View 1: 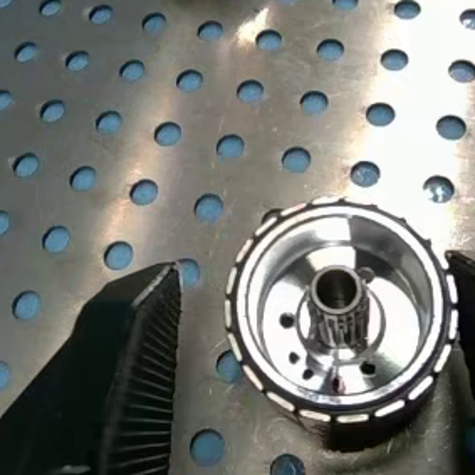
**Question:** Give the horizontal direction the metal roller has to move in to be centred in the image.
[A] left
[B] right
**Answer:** [A] left

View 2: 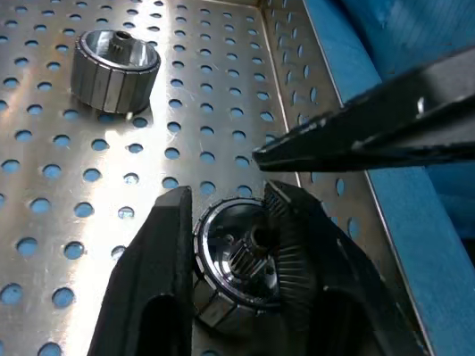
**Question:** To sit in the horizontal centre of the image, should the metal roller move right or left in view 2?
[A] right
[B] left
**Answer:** [A] right

